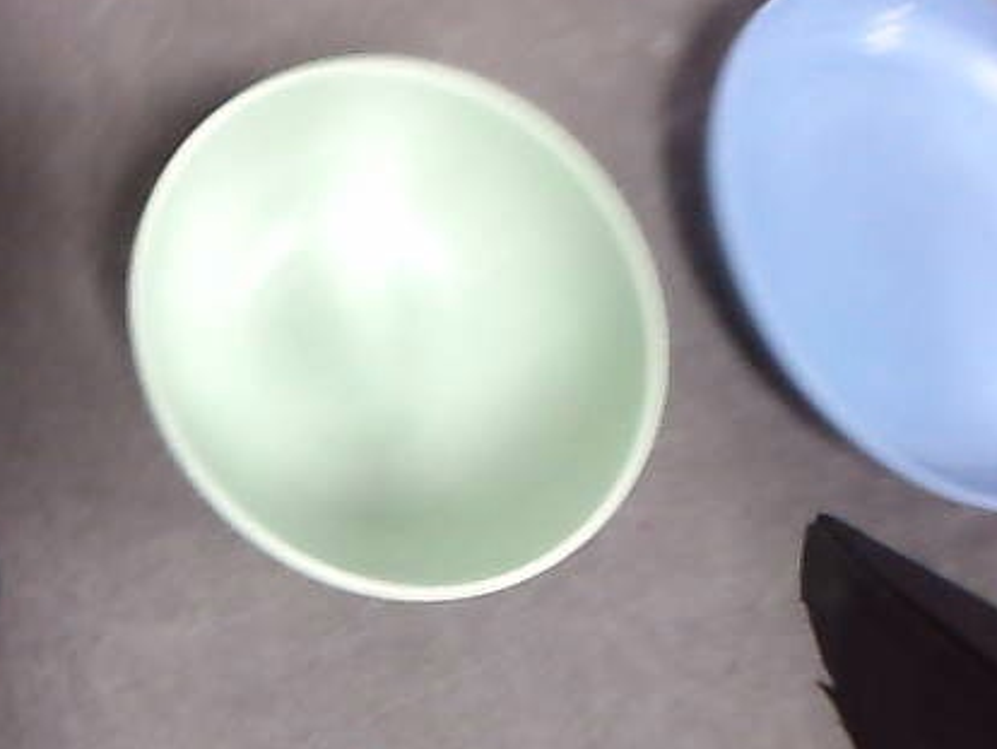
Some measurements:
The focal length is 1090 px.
Is the gripper more to the left than the blue plate at (933, 186) is? True or false?
true

Are the gripper fingertips closer than 0.3 metres to the green bowl at (398, 331)? True or false?
true

How far ahead along the tool axis is the blue plate at (933, 186) from the TCP? Round it.
around 0.29 metres

